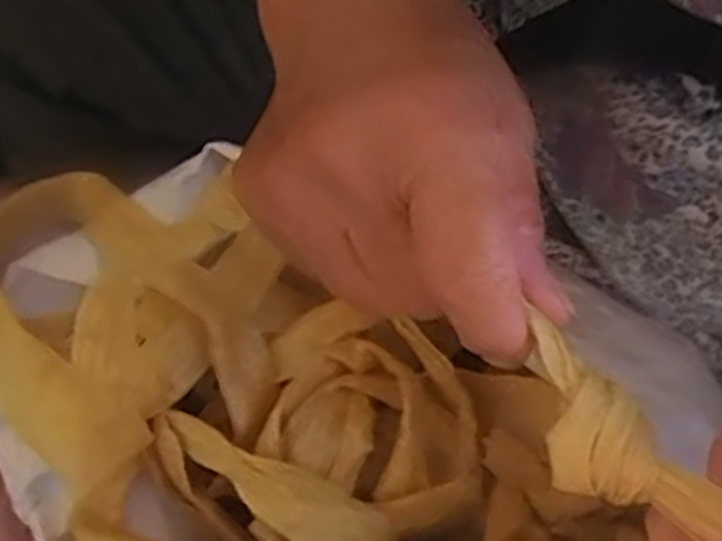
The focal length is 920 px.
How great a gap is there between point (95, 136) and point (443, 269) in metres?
0.274

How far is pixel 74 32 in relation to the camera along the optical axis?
409 millimetres

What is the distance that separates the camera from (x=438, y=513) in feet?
1.305

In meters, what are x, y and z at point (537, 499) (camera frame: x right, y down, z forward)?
(0.075, 0.097, 0.395)

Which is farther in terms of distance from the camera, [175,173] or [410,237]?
[175,173]

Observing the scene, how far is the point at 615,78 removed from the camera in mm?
314

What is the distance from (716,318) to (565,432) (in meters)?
0.145

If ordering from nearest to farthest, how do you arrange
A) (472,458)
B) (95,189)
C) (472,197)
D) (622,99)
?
(472,197), (622,99), (472,458), (95,189)

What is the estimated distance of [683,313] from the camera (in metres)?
0.357

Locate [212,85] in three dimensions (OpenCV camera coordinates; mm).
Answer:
(-71, -89, 439)

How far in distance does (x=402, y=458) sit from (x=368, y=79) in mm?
217

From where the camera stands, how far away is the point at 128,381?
38.1 centimetres

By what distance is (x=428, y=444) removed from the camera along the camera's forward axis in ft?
1.317

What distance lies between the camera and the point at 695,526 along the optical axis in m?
0.220

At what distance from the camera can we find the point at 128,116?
44.2cm

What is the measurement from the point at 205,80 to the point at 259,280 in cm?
10.0

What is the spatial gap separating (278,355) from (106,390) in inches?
3.07

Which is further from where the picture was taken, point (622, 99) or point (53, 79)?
point (53, 79)

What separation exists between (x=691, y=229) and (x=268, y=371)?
0.621 feet

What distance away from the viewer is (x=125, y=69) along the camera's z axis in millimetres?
427

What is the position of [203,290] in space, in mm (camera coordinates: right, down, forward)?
(-69, 9, 399)

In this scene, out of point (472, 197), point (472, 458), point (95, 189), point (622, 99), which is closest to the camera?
point (472, 197)

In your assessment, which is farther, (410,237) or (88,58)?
(88,58)
